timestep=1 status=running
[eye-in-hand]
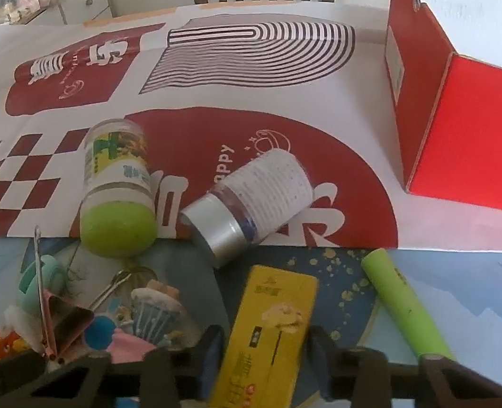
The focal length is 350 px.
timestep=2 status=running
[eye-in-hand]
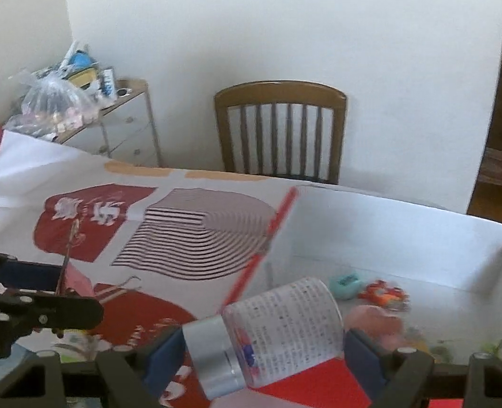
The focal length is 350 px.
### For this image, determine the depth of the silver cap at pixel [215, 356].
12.2 cm or so.

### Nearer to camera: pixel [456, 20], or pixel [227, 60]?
Pixel [456, 20], by the look of it.

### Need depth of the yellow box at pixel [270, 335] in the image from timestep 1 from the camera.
12.9 cm, roughly.

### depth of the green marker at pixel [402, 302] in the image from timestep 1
About 16.1 cm from the camera.

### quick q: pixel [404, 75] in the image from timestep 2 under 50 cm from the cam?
no

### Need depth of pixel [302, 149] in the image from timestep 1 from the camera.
25.8 cm from the camera.

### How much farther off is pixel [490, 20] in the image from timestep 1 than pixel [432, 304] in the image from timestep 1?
Just about 9.8 cm.

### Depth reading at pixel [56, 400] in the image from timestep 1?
Roughly 5.7 cm from the viewpoint.

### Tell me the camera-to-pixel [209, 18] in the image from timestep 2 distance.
I'd say 113.0 cm.

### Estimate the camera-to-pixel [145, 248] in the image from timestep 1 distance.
Pixel [145, 248] in the image from timestep 1 sits about 20.0 cm away.

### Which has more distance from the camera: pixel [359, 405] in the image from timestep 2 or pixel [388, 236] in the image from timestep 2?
That would be pixel [388, 236] in the image from timestep 2.

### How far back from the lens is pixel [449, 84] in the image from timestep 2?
101.4 cm.

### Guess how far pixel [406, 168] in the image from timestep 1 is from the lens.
About 22.8 cm.

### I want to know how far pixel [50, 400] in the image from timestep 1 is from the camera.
It's about 5.6 cm away.

